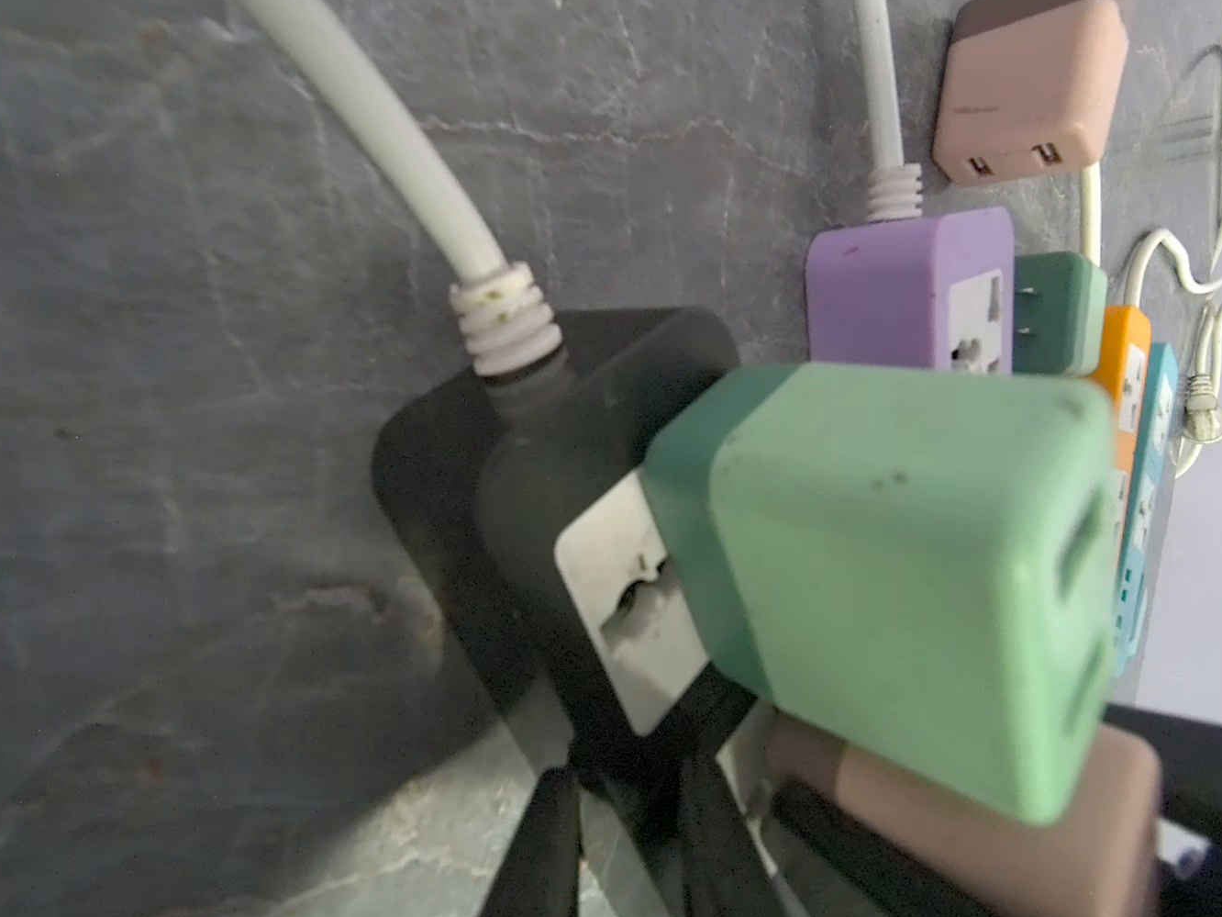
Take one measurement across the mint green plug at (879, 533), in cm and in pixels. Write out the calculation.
Physical size ≈ 4.2 cm
Edges: (866, 749), (890, 368)
Apparent size = √((890 - 866)² + (749 - 368)²) = 382 px
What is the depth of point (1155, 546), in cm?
52.8
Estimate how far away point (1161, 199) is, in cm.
40.9
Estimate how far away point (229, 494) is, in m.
0.080
